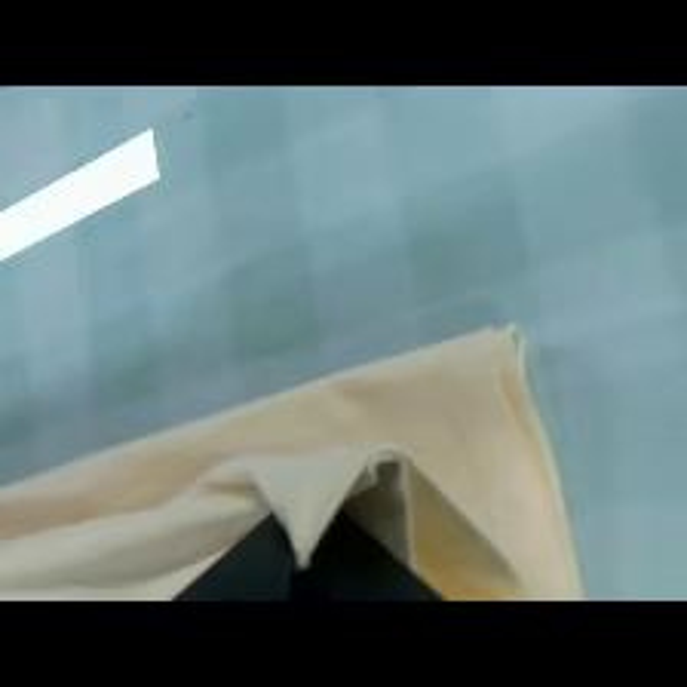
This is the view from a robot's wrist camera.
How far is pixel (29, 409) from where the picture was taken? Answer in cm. 33.1 centimetres
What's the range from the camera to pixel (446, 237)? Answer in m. 0.242 metres
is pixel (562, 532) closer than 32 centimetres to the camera yes
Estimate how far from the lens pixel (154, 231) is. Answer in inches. 12.1 inches
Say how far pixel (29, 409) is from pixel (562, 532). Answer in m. 0.240 metres
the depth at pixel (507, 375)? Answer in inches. 8.8 inches
